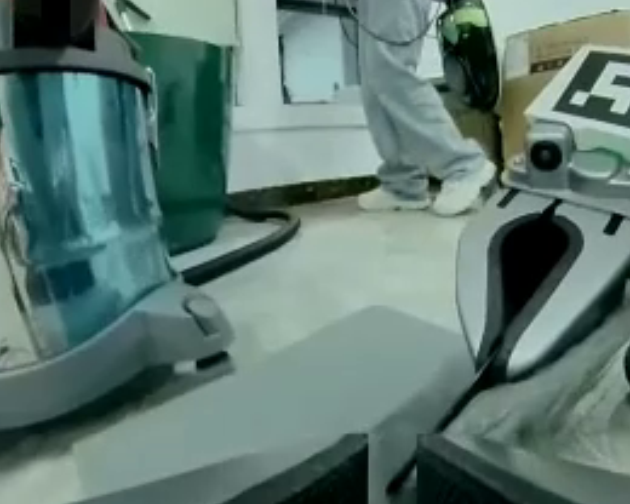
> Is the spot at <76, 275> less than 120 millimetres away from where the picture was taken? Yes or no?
No
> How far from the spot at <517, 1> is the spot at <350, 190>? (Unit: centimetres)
184.0
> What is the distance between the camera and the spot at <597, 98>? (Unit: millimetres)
155
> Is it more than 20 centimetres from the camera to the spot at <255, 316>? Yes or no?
Yes
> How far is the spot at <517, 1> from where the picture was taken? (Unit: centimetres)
196.1
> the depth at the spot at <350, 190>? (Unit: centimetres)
173.1
